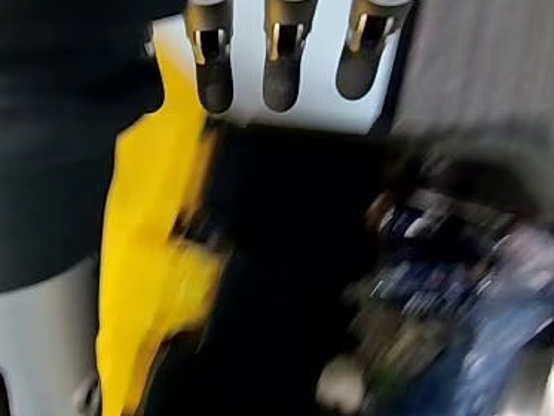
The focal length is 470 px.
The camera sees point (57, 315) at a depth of 6.1 cm.
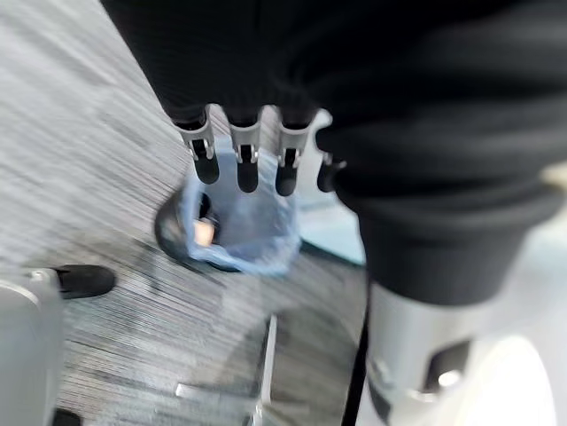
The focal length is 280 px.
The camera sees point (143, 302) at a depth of 57.9 cm.
